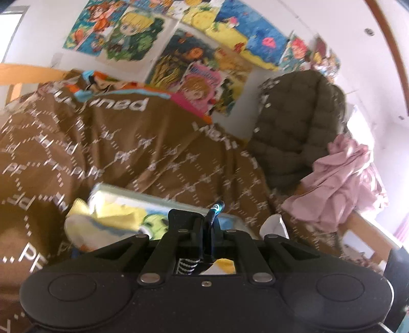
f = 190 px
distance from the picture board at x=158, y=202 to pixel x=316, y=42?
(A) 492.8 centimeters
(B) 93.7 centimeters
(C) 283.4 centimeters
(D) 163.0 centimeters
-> (D)
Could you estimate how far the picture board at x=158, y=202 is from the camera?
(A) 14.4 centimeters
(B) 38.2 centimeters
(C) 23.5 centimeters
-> (B)
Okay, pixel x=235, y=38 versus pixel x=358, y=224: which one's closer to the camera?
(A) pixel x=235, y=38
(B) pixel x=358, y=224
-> (B)
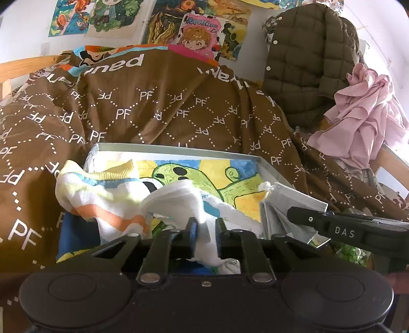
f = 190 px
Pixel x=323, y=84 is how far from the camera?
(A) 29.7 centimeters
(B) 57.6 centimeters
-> (B)
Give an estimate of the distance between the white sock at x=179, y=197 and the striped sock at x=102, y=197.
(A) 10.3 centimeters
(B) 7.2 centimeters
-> (B)
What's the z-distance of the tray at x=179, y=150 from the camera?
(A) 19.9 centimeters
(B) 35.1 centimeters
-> (B)
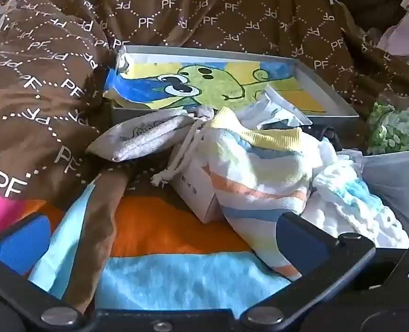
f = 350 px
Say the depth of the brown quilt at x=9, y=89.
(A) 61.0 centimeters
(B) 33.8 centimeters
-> (B)
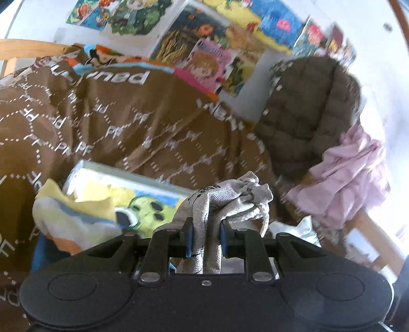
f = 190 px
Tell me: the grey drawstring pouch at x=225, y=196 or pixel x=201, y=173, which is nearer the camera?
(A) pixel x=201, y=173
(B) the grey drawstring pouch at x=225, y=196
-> (B)
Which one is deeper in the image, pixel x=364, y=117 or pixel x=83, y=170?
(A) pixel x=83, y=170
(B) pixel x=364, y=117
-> (B)
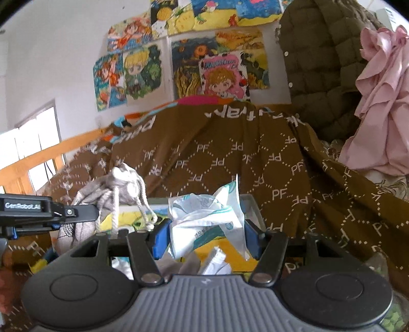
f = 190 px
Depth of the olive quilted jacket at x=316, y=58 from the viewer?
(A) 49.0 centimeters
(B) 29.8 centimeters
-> (A)
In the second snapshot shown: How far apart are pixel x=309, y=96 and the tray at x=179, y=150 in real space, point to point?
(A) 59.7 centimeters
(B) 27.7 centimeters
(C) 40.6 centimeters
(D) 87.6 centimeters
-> (A)
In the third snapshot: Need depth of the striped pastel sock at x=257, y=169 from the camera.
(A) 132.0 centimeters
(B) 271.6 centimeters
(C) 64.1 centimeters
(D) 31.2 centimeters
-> (D)
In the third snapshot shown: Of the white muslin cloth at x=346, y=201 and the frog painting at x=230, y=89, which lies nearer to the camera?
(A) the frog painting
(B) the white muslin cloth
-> (B)
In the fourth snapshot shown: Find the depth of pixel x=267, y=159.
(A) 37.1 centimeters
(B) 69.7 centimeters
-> (B)
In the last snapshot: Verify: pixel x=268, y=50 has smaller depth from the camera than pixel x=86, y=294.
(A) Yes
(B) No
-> (B)
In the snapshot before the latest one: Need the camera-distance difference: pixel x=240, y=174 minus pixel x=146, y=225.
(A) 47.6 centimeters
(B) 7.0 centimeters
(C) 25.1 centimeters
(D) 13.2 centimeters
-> (C)
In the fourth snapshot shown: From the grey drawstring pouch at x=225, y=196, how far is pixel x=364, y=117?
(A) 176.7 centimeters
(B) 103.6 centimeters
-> (A)
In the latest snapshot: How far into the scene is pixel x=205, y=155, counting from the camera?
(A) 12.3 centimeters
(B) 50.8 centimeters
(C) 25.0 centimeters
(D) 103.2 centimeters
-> (B)
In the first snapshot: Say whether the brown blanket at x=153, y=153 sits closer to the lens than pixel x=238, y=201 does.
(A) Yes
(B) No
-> (A)
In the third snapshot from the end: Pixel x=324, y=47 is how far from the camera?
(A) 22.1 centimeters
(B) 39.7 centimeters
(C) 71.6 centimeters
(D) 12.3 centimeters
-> (C)
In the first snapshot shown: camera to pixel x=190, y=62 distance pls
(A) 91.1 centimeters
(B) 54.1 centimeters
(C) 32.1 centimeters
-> (A)
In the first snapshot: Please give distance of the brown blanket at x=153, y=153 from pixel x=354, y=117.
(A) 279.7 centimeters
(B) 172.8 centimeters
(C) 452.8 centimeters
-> (B)
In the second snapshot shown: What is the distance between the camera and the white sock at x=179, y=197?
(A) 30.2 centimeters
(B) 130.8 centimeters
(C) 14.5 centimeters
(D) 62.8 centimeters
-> (C)
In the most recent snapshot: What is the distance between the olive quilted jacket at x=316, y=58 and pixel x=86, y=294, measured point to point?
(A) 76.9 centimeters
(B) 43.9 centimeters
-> (A)
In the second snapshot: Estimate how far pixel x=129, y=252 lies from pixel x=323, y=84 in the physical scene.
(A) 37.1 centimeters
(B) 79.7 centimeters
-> (B)
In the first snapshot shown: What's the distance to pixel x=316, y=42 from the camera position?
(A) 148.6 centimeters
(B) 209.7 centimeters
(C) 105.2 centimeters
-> (C)
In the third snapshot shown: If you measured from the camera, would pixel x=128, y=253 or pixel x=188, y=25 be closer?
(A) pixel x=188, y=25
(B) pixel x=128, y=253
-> (B)
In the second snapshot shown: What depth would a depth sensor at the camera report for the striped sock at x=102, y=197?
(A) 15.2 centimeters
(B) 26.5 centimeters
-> (A)
